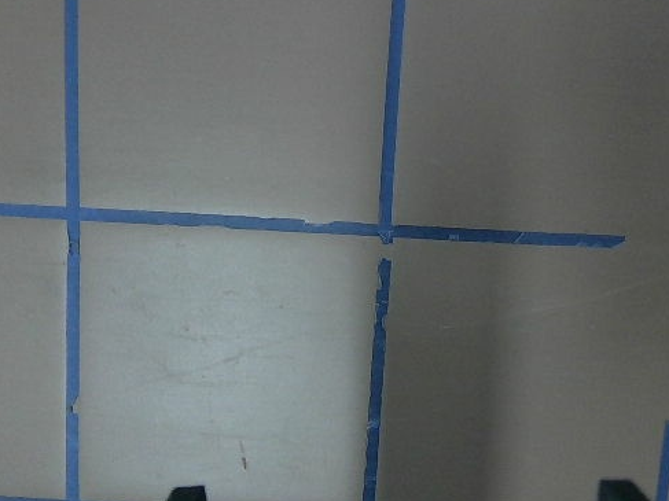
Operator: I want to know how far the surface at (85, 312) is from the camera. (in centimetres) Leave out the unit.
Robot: 50.6
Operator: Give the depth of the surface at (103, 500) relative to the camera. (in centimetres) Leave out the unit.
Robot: 52.3
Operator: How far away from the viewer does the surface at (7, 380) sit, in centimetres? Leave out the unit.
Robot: 51.3
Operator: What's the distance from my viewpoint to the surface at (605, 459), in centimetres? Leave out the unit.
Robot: 51.4
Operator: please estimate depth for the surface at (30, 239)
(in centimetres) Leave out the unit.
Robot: 50.0
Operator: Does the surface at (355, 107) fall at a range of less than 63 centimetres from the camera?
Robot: yes
